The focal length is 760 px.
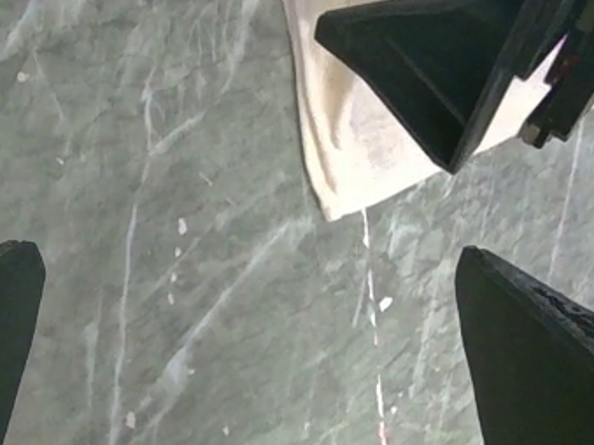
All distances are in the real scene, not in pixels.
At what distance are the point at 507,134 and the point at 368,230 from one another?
109 millimetres

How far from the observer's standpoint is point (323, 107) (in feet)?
1.149

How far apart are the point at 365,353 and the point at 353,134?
0.113m

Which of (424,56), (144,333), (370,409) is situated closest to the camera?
(424,56)

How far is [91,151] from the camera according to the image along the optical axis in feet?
0.945

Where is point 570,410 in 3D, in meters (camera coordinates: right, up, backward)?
(0.033, -0.023, -0.094)

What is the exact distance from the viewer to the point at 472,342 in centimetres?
14.0

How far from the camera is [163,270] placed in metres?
0.315

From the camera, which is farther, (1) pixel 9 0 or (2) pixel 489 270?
(1) pixel 9 0

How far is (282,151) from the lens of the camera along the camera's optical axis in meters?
0.342

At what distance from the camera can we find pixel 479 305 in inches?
5.25

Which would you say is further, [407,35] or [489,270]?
[407,35]

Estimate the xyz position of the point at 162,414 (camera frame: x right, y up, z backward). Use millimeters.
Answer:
(-57, -81, -326)

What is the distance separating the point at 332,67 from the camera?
349 mm

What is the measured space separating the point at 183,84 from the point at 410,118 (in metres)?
0.096

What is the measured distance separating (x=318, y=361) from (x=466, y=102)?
16.8 centimetres

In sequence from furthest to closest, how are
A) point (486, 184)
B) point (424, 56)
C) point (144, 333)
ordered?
point (486, 184) → point (144, 333) → point (424, 56)

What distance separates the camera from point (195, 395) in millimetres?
334

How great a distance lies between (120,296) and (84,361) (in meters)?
0.028

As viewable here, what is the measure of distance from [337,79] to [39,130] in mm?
142

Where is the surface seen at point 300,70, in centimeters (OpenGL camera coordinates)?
(0.1, 6.9, -34.1)

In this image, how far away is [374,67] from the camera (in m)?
0.277

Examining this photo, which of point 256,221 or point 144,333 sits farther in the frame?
point 256,221
